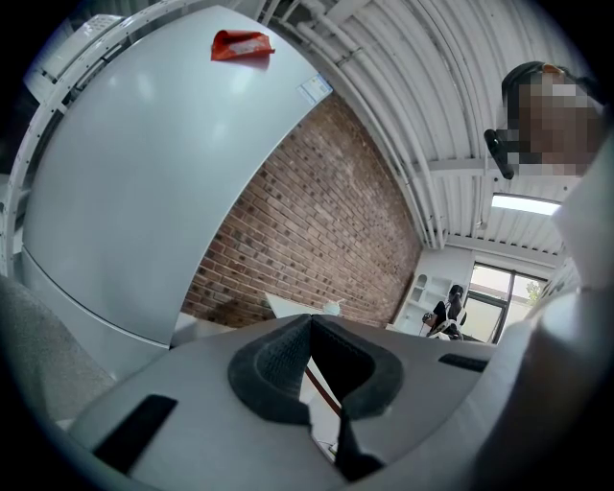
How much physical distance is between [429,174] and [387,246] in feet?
3.423

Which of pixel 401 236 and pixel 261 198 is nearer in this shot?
pixel 261 198

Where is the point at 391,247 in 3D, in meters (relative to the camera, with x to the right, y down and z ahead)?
(1.174, 0.050, 1.882)

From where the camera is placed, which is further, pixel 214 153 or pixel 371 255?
pixel 371 255

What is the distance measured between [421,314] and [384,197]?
221.3 cm

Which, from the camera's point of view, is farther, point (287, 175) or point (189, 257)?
point (287, 175)

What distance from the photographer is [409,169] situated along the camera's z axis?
4.535ft

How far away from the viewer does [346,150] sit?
116.4 centimetres

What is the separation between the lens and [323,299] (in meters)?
1.328

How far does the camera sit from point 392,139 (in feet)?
3.825

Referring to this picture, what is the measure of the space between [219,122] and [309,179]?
87.2 cm

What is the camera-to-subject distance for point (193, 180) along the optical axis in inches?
8.39

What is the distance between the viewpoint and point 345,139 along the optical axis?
3.736ft

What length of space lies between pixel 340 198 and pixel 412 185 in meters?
1.265

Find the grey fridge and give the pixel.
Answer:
(145, 192)

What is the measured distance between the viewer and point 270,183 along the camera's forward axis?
34.70 inches

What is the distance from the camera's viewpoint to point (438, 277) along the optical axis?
214.3 cm

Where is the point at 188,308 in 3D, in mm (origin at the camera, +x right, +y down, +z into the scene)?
(-767, 410, 725)
